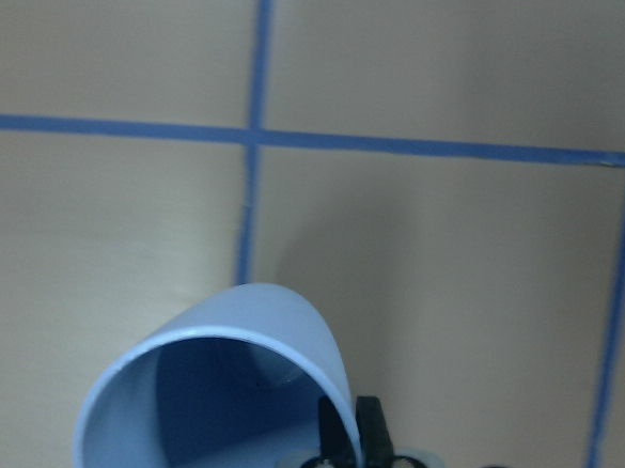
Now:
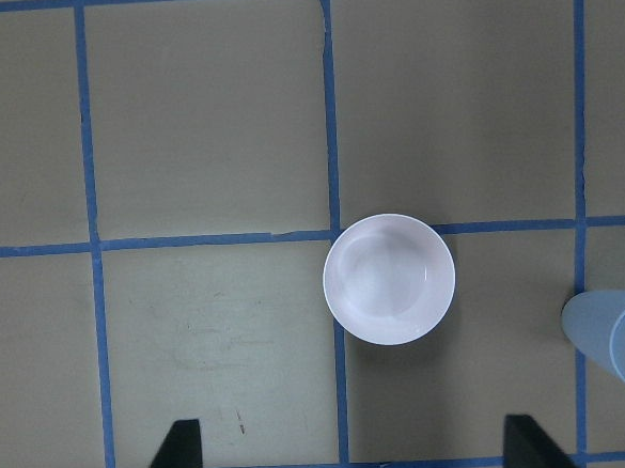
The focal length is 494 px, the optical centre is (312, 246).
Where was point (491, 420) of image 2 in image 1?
out of view
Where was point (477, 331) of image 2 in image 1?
out of view
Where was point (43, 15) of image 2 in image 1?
out of view
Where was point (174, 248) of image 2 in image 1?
out of view
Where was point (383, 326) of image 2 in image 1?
out of view
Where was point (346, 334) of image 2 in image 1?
out of view
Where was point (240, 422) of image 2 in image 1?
out of view
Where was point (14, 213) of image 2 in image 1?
out of view
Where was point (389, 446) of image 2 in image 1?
out of view
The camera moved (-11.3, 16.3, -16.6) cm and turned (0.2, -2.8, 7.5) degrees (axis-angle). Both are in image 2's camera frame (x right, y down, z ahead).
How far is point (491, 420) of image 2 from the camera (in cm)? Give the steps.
Same point in image 1: out of view, so can't triangulate
Estimated depth ≈ 50.0 cm
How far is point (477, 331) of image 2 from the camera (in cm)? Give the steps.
Same point in image 1: out of view, so can't triangulate
Estimated depth ≈ 49.4 cm
